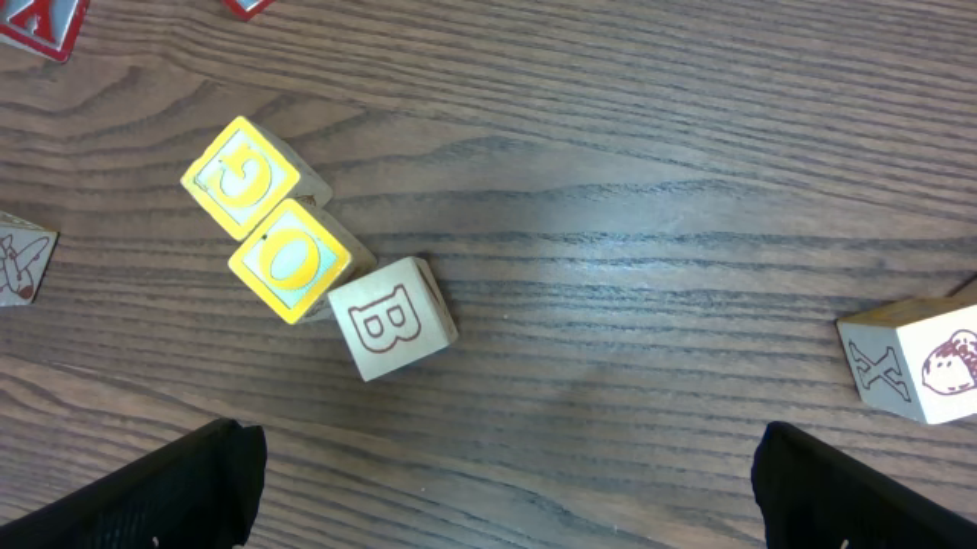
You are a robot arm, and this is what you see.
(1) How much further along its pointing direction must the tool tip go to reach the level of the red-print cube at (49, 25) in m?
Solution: 0.14 meters along the approach axis.
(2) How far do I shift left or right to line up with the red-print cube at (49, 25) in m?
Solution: Around 0.17 meters to the left.
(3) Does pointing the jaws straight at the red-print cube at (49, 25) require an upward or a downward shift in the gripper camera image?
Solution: Up, in the camera frame.
